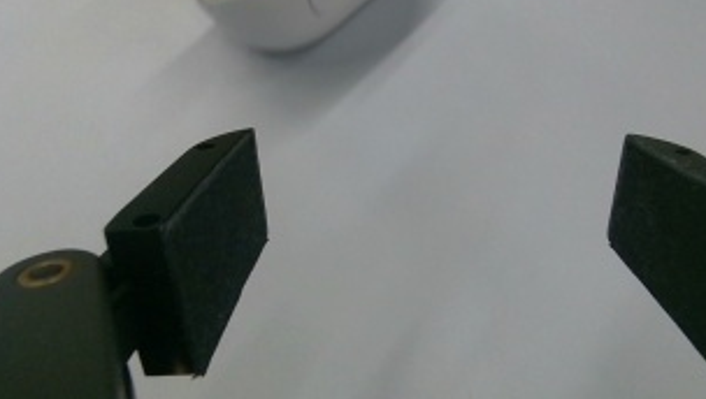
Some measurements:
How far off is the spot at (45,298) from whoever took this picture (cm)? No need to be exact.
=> Looks like 7 cm.
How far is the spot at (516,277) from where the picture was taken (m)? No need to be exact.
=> About 0.20 m from the camera.
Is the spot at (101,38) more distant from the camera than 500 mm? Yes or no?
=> No
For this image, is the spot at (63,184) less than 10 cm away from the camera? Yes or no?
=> No
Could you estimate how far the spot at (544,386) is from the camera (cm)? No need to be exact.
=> Close to 18 cm.
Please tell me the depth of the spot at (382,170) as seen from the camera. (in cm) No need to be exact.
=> Maybe 23 cm.
